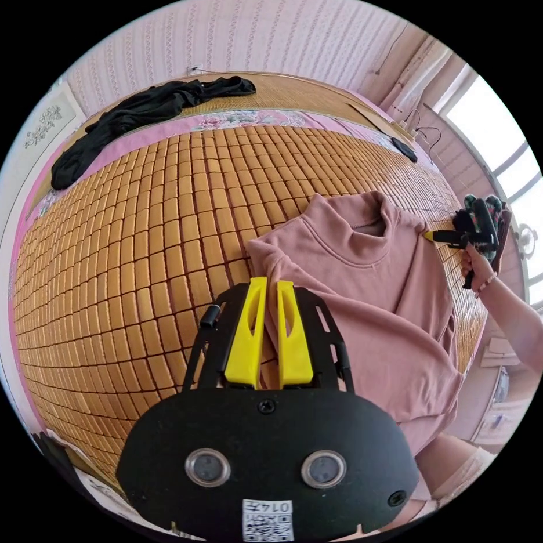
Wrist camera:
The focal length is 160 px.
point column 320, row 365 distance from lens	6.2 cm
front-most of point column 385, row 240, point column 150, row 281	point column 150, row 281
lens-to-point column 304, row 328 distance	8.0 cm
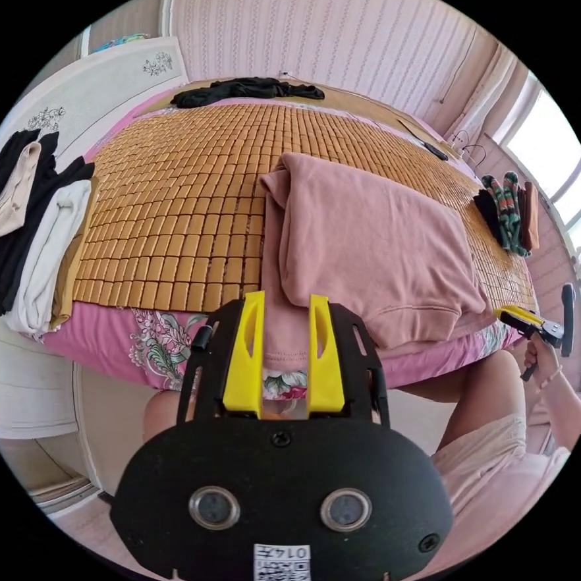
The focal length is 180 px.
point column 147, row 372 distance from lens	17.1 cm
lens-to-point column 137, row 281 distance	19.1 cm
